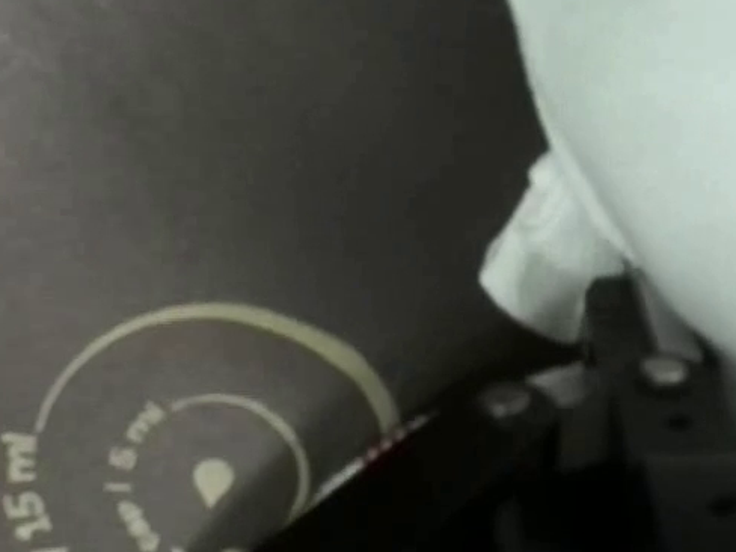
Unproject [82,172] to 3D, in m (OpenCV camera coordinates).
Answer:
(-0.043, -0.016, 0.174)

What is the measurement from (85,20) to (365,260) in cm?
5.5

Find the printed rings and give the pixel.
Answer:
(195, 312)

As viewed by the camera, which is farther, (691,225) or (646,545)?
(691,225)

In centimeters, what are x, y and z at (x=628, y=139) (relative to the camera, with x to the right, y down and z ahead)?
(3.7, -1.9, 15.3)

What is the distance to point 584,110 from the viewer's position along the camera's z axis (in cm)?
15.5

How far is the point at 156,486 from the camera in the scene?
0.189 m

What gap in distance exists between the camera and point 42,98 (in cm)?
17.1

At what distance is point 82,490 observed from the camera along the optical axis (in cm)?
19.0

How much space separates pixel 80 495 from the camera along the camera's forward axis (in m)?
0.190

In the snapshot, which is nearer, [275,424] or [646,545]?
[646,545]

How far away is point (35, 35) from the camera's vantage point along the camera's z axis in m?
0.168

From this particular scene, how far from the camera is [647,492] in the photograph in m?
0.102

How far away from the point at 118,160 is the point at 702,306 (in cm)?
9.0

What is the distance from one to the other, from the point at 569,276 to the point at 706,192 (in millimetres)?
29

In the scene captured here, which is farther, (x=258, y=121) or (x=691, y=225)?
(x=258, y=121)

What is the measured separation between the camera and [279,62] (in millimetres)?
168

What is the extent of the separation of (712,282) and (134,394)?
0.309 feet
